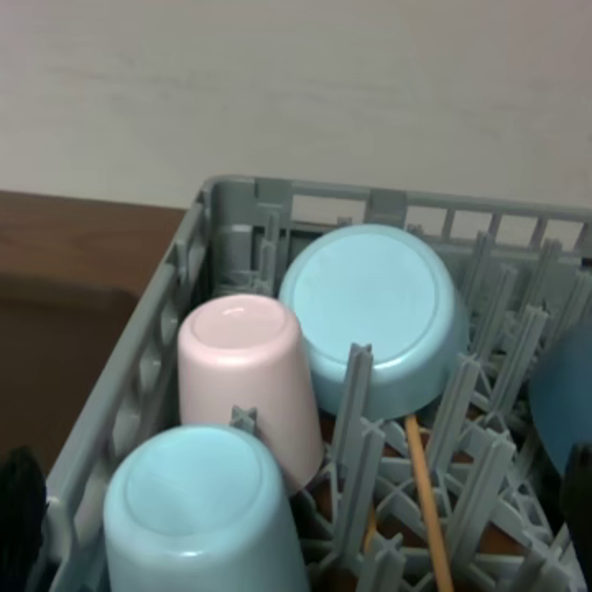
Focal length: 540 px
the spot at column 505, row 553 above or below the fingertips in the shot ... below
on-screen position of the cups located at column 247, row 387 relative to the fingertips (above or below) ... above
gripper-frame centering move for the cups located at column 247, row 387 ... left 2 cm, down 6 cm
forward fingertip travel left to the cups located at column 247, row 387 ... 12 cm
